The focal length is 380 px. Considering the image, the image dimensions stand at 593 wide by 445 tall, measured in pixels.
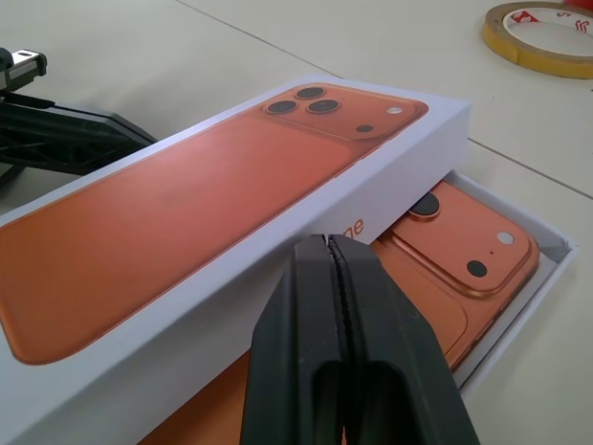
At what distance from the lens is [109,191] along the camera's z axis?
128 millimetres

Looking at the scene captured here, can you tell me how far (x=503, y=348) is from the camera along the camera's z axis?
12.3 cm

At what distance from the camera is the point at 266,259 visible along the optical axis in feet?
0.316

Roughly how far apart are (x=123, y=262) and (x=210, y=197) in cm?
3.3

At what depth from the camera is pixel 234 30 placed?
0.319m

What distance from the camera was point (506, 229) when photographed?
0.143m

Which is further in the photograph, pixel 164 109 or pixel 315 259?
pixel 164 109

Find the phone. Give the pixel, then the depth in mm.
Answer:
[451, 255], 135 mm

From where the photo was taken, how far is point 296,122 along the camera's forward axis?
0.513 ft

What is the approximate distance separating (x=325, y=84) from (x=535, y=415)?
0.521ft

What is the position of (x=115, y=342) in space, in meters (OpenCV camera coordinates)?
(-0.039, 0.025, 0.079)

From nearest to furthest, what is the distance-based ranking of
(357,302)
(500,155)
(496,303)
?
(357,302) < (496,303) < (500,155)

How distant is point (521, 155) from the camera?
20.5 cm

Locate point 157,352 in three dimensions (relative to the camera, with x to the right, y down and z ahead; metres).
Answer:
(-0.030, 0.029, 0.082)

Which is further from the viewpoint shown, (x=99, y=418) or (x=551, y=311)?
(x=551, y=311)

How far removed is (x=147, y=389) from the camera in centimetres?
8.4

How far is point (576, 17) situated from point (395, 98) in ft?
0.877

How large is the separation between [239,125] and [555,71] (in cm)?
24.1

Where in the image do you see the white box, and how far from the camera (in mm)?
[538, 278], 143 mm
